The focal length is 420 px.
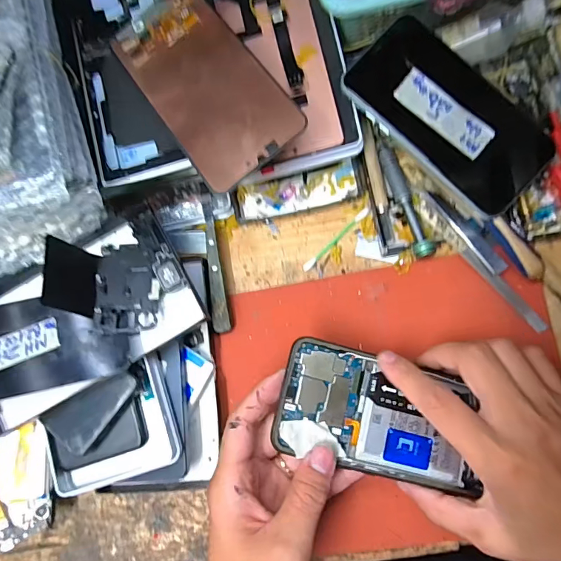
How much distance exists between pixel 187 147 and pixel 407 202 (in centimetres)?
16.6

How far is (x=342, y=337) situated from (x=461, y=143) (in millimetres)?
163

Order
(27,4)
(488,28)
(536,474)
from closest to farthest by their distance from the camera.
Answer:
(536,474) → (27,4) → (488,28)

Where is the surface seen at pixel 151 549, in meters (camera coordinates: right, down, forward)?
(-0.102, 0.212, 0.324)

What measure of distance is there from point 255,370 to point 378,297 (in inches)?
4.43

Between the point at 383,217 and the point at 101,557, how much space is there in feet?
1.15

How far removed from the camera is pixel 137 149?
296 millimetres

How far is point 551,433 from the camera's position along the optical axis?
0.770 feet

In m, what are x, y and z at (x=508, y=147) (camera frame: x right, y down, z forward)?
(0.260, -0.151, 0.498)

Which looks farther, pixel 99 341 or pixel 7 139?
pixel 99 341

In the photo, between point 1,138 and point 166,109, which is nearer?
point 1,138

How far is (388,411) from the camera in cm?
28.5

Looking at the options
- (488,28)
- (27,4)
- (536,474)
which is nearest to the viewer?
(536,474)

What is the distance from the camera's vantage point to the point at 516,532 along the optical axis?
0.23 m

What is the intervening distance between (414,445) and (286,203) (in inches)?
8.15

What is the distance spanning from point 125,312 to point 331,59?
0.24m

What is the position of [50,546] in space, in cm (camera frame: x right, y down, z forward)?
(-18.8, 21.7, 33.4)

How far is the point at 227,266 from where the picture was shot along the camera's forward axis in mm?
356

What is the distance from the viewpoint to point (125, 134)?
0.30 m

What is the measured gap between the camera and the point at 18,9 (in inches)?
9.92

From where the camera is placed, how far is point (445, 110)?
12.01 inches

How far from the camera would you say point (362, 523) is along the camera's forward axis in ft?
1.02

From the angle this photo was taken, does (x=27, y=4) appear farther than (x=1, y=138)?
Yes
